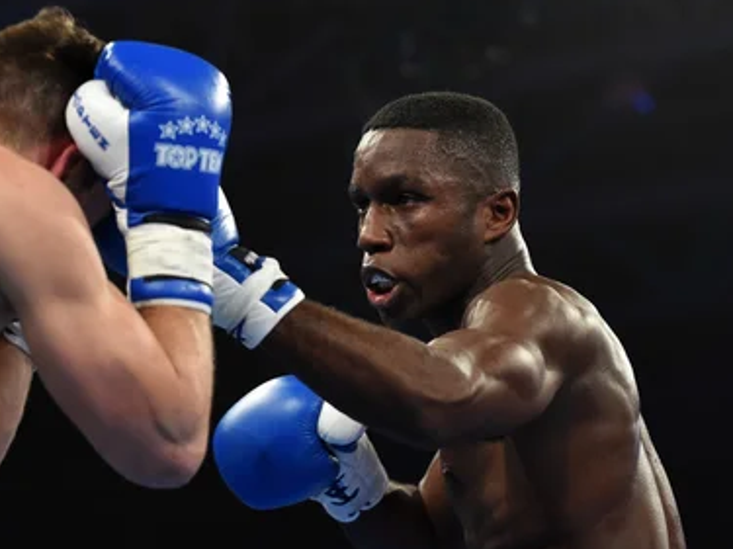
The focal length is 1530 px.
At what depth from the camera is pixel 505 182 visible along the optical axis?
2.86 meters

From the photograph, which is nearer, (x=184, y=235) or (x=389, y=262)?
(x=184, y=235)

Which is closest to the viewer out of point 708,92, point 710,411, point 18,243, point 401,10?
point 18,243

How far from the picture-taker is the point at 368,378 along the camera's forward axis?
2.31 m

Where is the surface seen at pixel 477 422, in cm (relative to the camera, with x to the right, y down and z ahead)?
(17, 23, 237)

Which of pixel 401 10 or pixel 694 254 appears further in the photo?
pixel 694 254

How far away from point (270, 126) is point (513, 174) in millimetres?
6107

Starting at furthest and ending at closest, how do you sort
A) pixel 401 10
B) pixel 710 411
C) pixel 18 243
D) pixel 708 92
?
1. pixel 710 411
2. pixel 708 92
3. pixel 401 10
4. pixel 18 243

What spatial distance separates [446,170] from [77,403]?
0.95m

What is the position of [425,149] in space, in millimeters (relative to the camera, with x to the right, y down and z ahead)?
(106, -227, 2779)

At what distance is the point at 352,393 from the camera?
2.31 metres

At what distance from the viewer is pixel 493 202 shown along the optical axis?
2832 mm

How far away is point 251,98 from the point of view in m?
8.40

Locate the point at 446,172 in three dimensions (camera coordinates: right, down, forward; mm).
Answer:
(145, -184, 2771)

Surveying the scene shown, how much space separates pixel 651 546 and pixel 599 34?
584cm

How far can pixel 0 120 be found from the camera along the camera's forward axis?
230cm

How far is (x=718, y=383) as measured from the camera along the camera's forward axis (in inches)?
448

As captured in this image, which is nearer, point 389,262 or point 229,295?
point 229,295

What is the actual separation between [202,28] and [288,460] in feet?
17.2

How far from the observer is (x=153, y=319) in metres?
2.19

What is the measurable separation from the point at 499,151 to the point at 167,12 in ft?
17.6

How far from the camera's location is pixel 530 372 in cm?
245

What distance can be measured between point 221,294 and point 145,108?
308 millimetres
